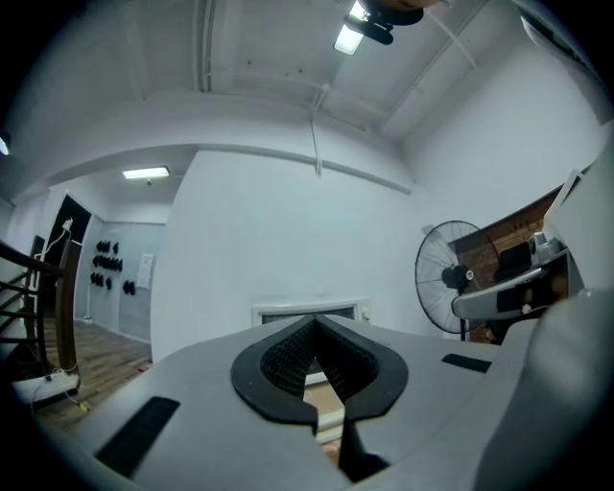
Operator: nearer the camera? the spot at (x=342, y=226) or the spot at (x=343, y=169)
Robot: the spot at (x=342, y=226)
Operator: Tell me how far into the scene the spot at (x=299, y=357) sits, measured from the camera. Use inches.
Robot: 3.3 inches
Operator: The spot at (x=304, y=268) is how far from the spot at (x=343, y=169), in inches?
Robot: 38.8 inches
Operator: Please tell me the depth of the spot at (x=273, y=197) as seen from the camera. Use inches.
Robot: 37.6 inches
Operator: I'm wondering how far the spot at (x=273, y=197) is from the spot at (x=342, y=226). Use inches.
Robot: 20.9 inches
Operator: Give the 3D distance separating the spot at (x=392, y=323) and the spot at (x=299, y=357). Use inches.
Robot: 46.4 inches
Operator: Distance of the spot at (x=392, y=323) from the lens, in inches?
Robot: 36.5 inches
